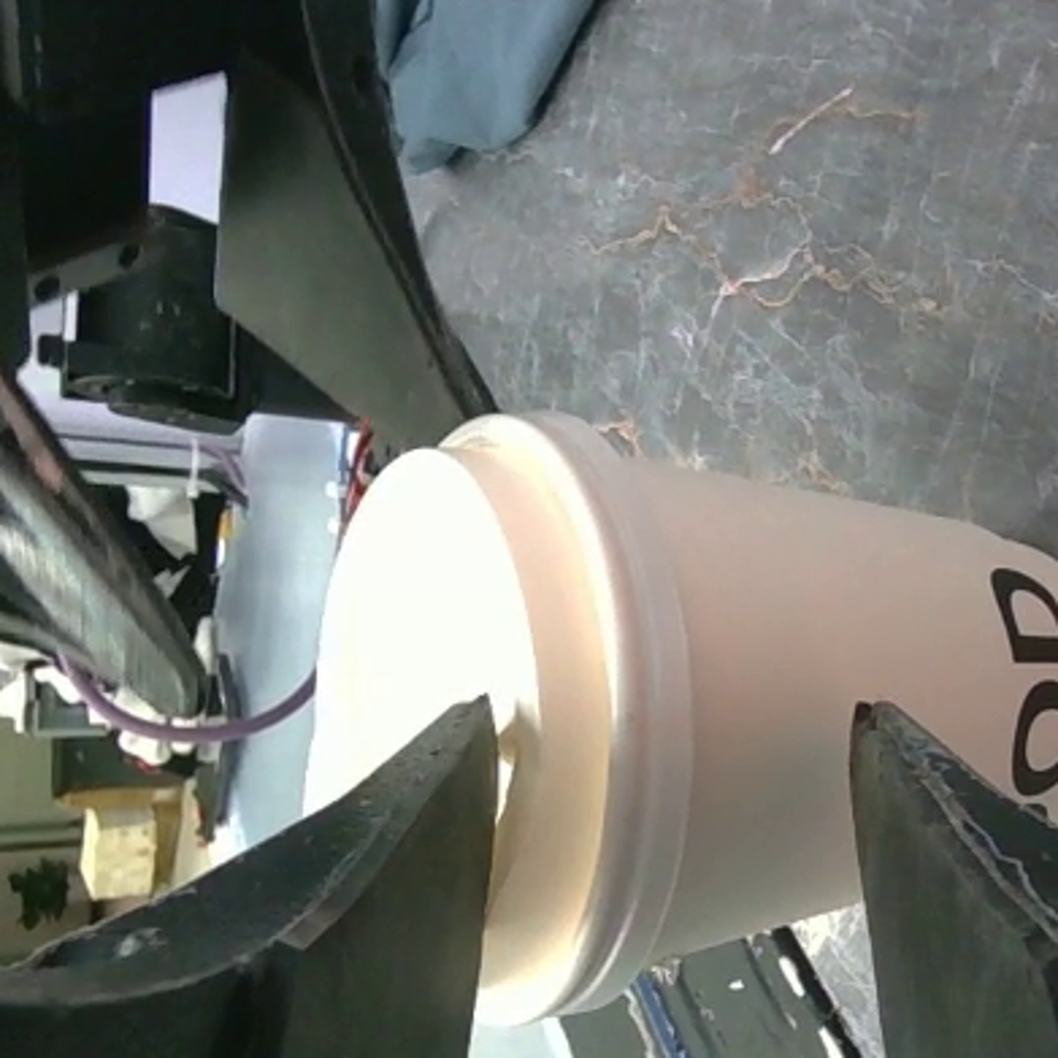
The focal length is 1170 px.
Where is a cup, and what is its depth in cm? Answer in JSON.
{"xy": [675, 610], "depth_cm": 14.2}
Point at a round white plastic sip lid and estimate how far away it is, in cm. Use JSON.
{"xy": [499, 583], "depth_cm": 14.3}
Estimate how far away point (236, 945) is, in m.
0.07
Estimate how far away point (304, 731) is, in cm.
71.2
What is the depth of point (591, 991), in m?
0.14
